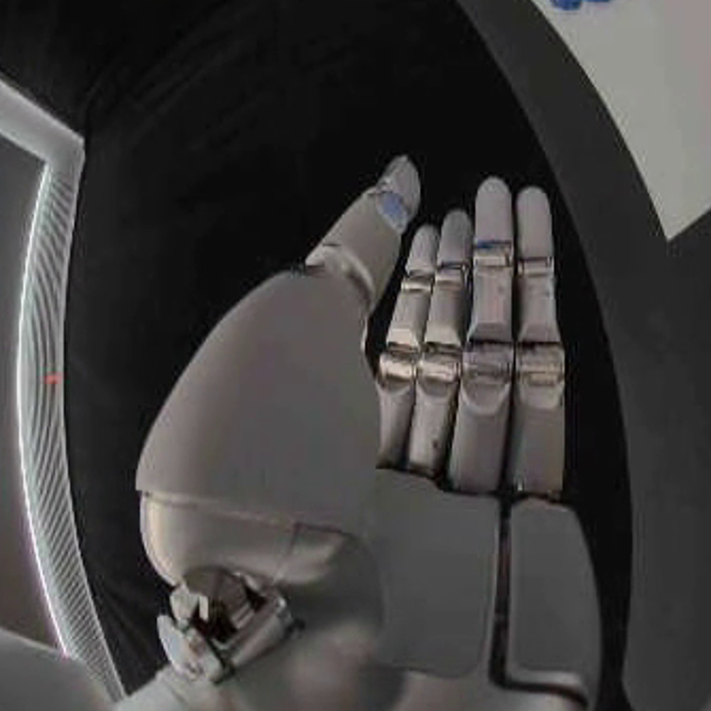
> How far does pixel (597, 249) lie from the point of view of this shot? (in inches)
Roughly 9.1 in.
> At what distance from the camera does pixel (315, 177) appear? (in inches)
Around 29.6 in.
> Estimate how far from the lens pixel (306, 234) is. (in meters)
It's roughly 0.756 m from the lens.
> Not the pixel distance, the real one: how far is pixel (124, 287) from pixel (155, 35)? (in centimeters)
It's about 107.0 cm.
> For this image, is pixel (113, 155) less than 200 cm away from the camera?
Yes.
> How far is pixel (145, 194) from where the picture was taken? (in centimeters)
Around 95.7 cm.
